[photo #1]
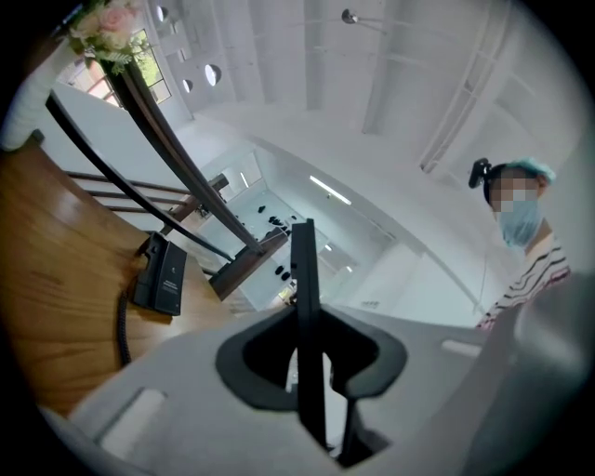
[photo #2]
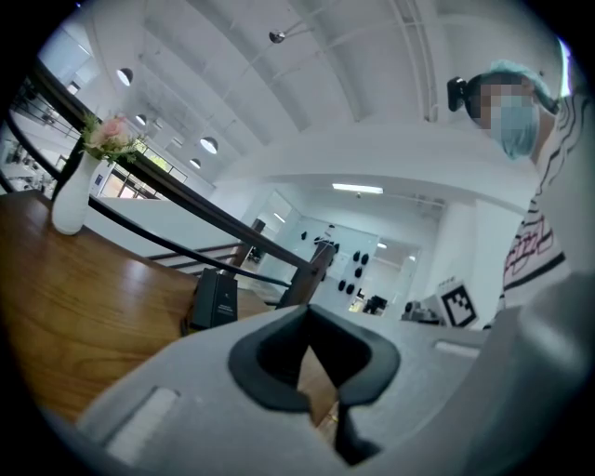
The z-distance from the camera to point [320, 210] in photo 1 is 4.0 meters.
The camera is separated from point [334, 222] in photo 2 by 4.1 meters.
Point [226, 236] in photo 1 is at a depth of 3.7 meters.
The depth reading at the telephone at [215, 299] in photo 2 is 0.3 meters.
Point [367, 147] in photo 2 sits 1.9 meters from the camera.
